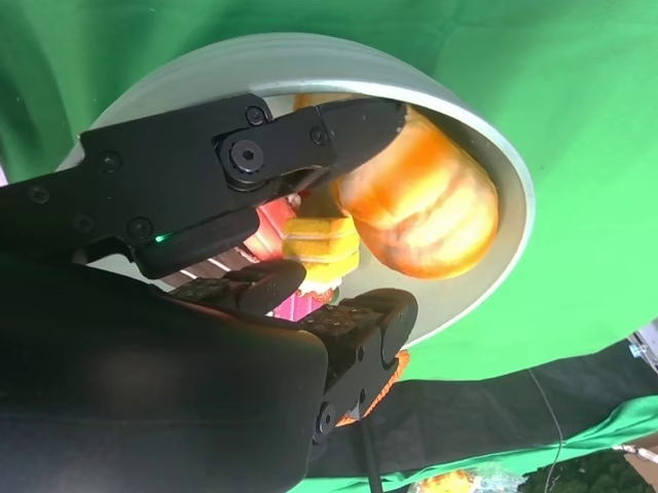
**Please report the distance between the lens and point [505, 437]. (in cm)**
90.2 cm

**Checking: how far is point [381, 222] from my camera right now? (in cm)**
13.9 cm

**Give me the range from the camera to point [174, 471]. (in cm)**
5.7 cm

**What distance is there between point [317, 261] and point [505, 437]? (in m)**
0.940 m

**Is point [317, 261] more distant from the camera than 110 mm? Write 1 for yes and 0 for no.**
1

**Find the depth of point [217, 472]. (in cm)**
6.2 cm

